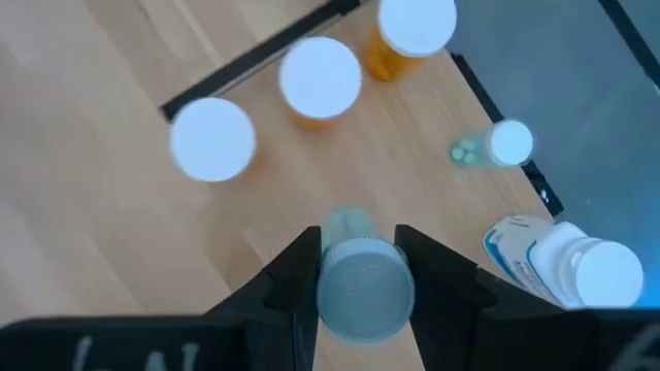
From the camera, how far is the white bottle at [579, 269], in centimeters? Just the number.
18
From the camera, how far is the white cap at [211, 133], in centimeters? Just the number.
18
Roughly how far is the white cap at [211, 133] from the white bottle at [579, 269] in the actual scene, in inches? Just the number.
8
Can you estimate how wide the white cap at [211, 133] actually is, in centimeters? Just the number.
5
